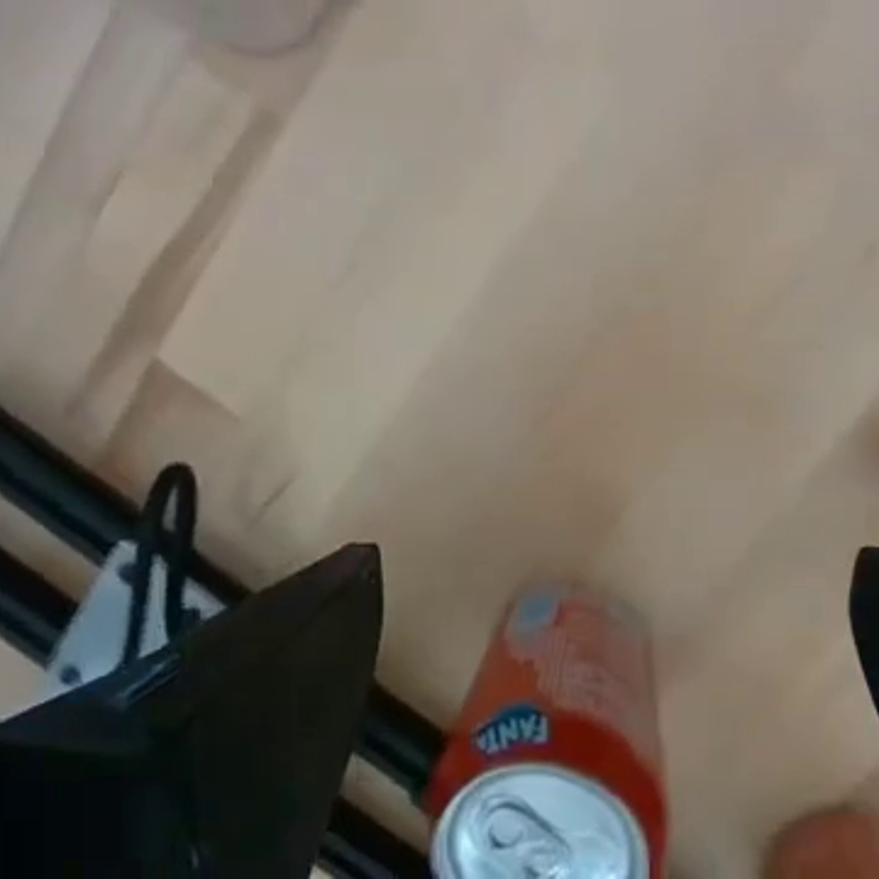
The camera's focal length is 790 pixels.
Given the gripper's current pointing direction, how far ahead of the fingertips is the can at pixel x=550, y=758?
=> 2.4 inches.
